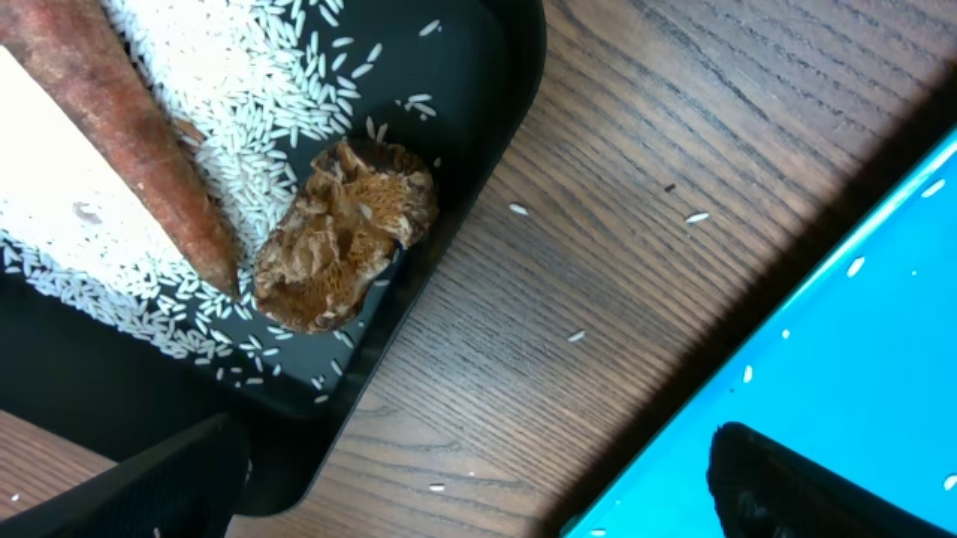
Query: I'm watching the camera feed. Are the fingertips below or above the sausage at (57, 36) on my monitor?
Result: Below.
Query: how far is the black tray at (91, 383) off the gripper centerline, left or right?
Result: 13.9 cm to the left.
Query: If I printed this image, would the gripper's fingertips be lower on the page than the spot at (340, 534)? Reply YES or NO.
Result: NO.
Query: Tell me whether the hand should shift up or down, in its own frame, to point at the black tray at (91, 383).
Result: Down.
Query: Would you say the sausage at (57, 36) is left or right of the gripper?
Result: Left.
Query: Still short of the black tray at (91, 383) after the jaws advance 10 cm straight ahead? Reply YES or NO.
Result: NO.
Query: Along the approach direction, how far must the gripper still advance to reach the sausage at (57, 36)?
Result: 6.9 cm.
